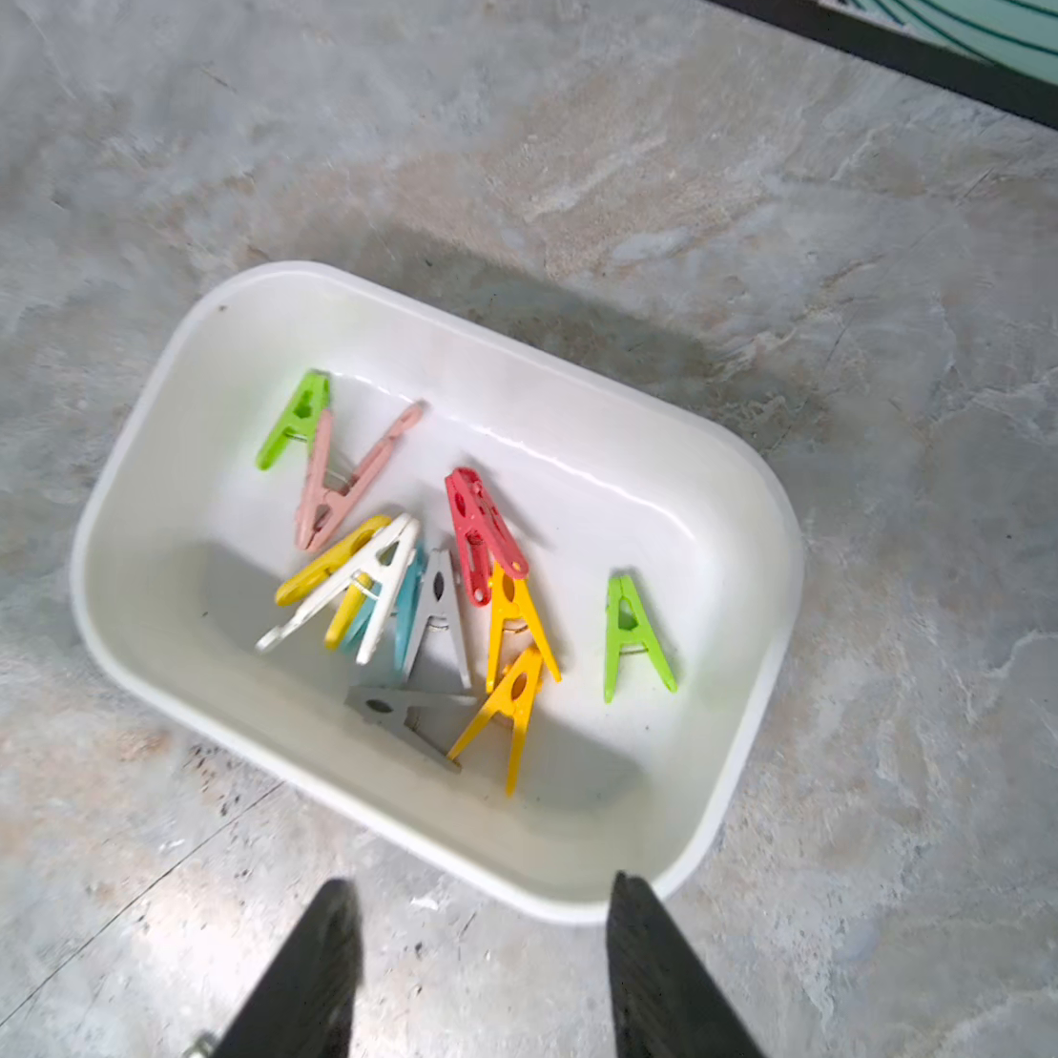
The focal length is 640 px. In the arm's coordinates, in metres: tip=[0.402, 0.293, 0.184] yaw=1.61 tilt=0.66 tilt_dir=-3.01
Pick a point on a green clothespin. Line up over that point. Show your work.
Green clothespin: at (627, 621)
Spot straight below the gripper: (502, 769)
Offset right in the picture: about 0.053 m
Offset up in the picture: about 0.058 m
Picture right, in the arm's axes = (cos(yaw), sin(yaw)) = (cos(1.61), sin(1.61)) = (-0.039, 0.999)
Picture up, in the arm's axes = (-sin(yaw), cos(yaw)) = (-0.999, -0.039)
Move = offset right * picture right + offset up * picture up = 0.053 * (-0.039, 0.999) + 0.058 * (-0.999, -0.039) = (-0.060, 0.051) m
Target = tip + move = (0.402, 0.293) + (-0.060, 0.051) = (0.342, 0.344) m
Length of the move = sqrt((-0.060)^2 + 0.051^2) = 0.079 m
Lined up already (within 0.02 m)? 0.079 >= 0.02, so no
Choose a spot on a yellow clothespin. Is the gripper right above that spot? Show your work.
Yellow clothespin: at (512, 701)
Spot straight below the gripper: (502, 769)
Offset right in the picture: about 0.004 m
Offset up in the picture: about 0.026 m
Picture right, in the arm's axes = (cos(yaw), sin(yaw)) = (cos(1.61), sin(1.61)) = (-0.039, 0.999)
Picture up, in the arm's axes = (-sin(yaw), cos(yaw)) = (-0.999, -0.039)
Move = offset right * picture right + offset up * picture up = 0.004 * (-0.039, 0.999) + 0.026 * (-0.999, -0.039) = (-0.026, 0.003) m
Target = tip + move = (0.402, 0.293) + (-0.026, 0.003) = (0.376, 0.296) m
Length of the move = sqrt((-0.026)^2 + 0.003^2) = 0.026 m
Lined up (within 0.02 m)? 0.026 >= 0.02, so no
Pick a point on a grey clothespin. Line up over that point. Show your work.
Grey clothespin: at (385, 705)
Spot straight below the gripper: (502, 769)
Offset right in the picture: about -0.050 m
Offset up in the picture: about 0.024 m
Picture right, in the arm's axes = (cos(yaw), sin(yaw)) = (cos(1.61), sin(1.61)) = (-0.039, 0.999)
Picture up, in the arm's axes = (-sin(yaw), cos(yaw)) = (-0.999, -0.039)
Move = offset right * picture right + offset up * picture up = -0.050 * (-0.039, 0.999) + 0.024 * (-0.999, -0.039) = (-0.022, -0.051) m
Target = tip + move = (0.402, 0.293) + (-0.022, -0.051) = (0.380, 0.242) m
Length of the move = sqrt((-0.022)^2 + (-0.051)^2) = 0.056 m
Lined up already (within 0.02 m)? 0.056 >= 0.02, so no
